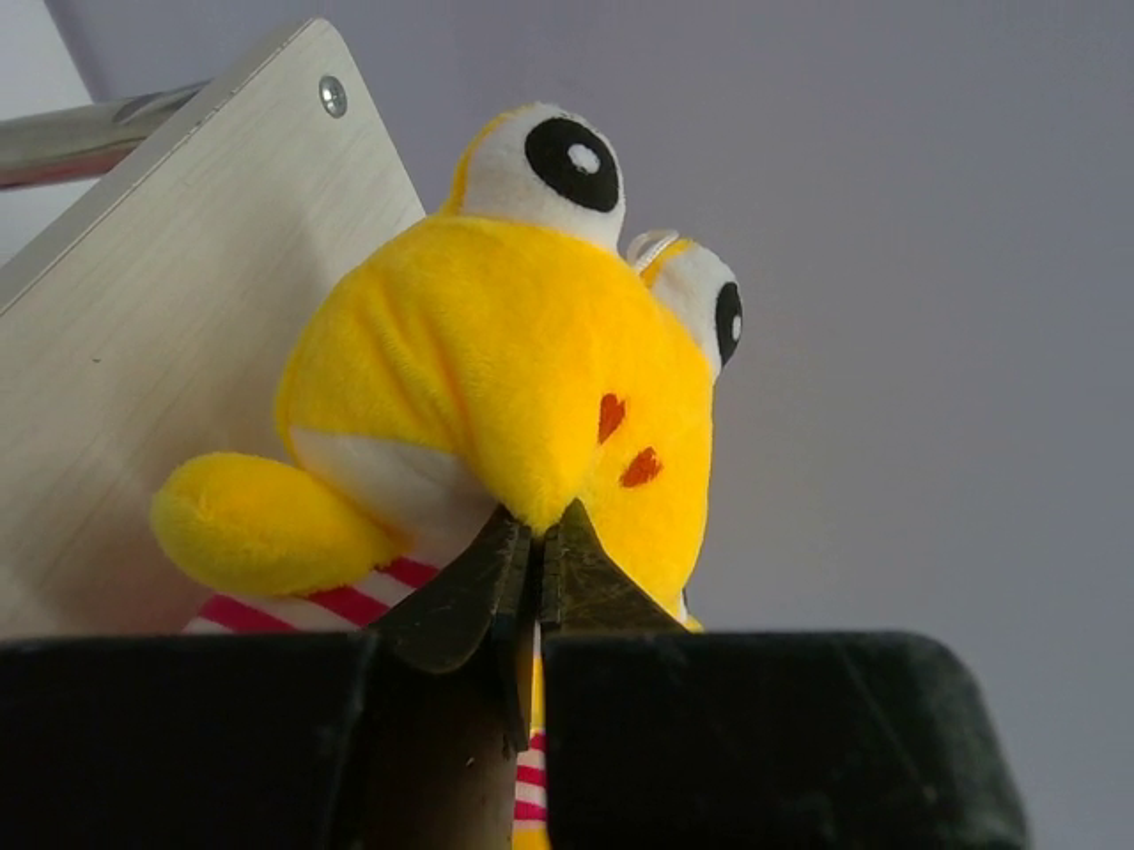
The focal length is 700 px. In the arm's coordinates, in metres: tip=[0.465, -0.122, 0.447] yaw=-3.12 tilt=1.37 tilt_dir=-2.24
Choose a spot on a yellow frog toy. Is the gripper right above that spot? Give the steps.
Yellow frog toy: at (514, 355)
Going straight down, the gripper lands at: (544, 510)
Gap right in the picture ≈ -0.018 m
Gap up in the picture ≈ 0.032 m
Picture right, in the arm's axes = (cos(yaw), sin(yaw)) = (cos(-3.12), sin(-3.12)) = (-1.000, -0.022)
Picture up, in the arm's axes = (-sin(yaw), cos(yaw)) = (0.022, -1.000)
Move = gap right × picture right + gap up × picture up = -0.018 × (-1.000, -0.022) + 0.032 × (0.022, -1.000) = (0.019, -0.032) m
Goal = tip + move = (0.465, -0.122) + (0.019, -0.032) = (0.484, -0.154) m
Length of the move = √(0.019² + (-0.032)²) = 0.037 m
Lined up (within 0.02 m)? 0.037 ≥ 0.02, so no
